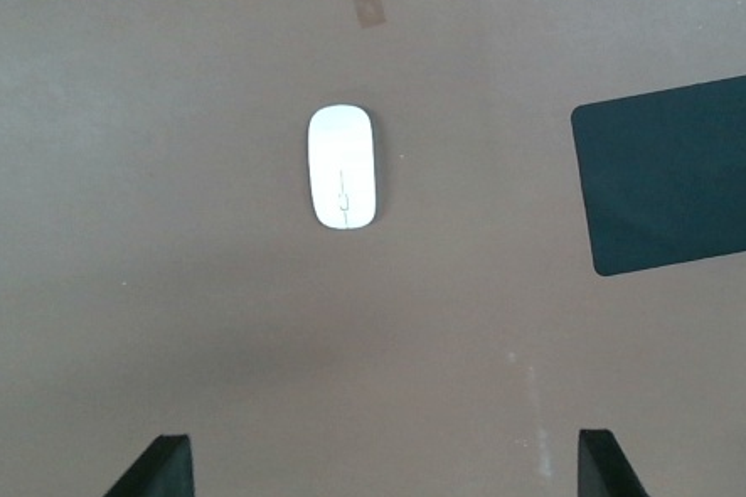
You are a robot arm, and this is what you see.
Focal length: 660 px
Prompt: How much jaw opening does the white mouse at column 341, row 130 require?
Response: 5.8 centimetres

